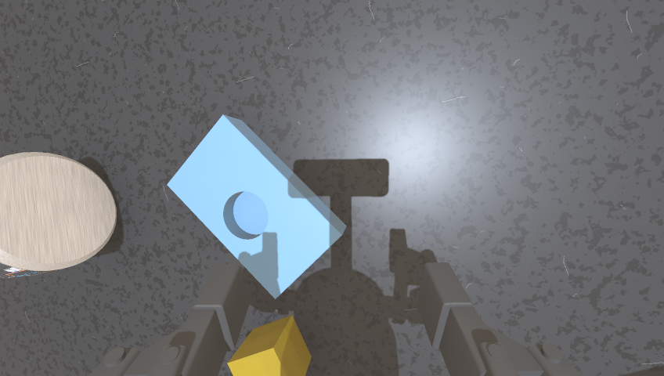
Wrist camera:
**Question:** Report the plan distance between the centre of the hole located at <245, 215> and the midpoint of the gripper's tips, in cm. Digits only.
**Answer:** 7.3

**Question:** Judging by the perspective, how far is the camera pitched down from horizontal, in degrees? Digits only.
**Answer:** 78

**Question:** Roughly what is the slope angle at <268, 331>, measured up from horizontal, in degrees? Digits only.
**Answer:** 90

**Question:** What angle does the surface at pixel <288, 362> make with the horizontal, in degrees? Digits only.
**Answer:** 90

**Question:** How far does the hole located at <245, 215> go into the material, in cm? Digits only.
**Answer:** 1.3

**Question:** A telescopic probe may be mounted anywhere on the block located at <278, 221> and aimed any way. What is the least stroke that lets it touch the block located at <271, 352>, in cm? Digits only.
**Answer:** 2.6

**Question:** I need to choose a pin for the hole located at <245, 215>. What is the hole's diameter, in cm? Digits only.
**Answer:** 3.4

